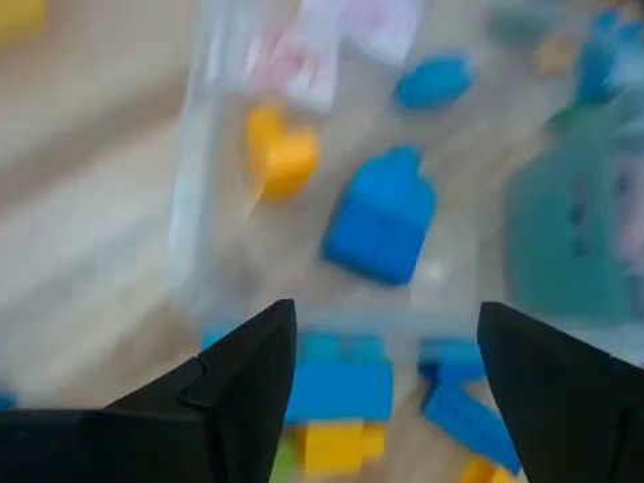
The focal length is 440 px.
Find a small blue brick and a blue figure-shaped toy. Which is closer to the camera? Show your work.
Small blue brick: at (430, 87), depth ~ 34.9 cm
Blue figure-shaped toy: at (385, 208), depth ~ 30.8 cm
Comparison: 30.8 < 34.9
Answer: blue figure-shaped toy
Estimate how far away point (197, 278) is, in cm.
29.1
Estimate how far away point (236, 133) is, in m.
0.314
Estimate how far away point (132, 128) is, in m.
0.290
